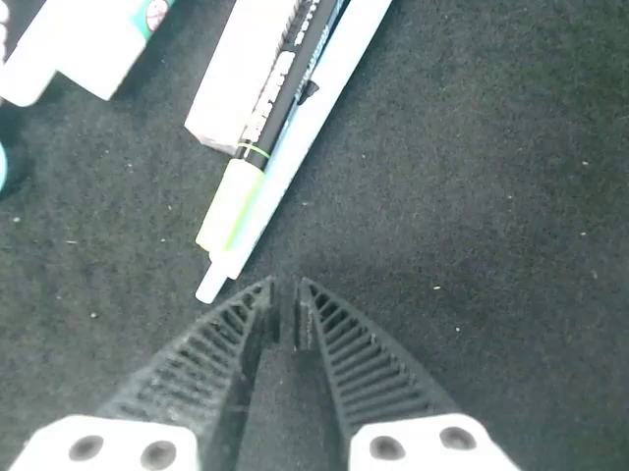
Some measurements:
Guess how far the spot at 319,254 is from the lens. Use inches.
The camera depth at the spot at 319,254 is 5.5 inches.
Please estimate how far the spot at 407,450 lies from the spot at 202,122. Use inches.
Taking depth into account, the spot at 407,450 and the spot at 202,122 are 4.0 inches apart.
What is the distance between the camera and the spot at 202,122 in inches?
The spot at 202,122 appears at a camera distance of 5.2 inches.
Pick the farther one: the spot at 21,71 or the spot at 407,450.
Of the pair the spot at 21,71 and the spot at 407,450, the one farther out is the spot at 21,71.
Guess how far the spot at 60,198 is from the lens. Use inches.
From where the picture was taken, the spot at 60,198 is about 5.6 inches away.
How far does the spot at 466,376 lie from the point of view of this shot in inches?
From the viewpoint of this photo, the spot at 466,376 is 5.5 inches away.
Give me the depth of the spot at 300,60. Use inches.
The distance between the lens and the spot at 300,60 is 5.2 inches.
Can you measure the spot at 21,71 to the spot at 300,60 in inches?
A straight line from the spot at 21,71 to the spot at 300,60 would be 3.5 inches long.
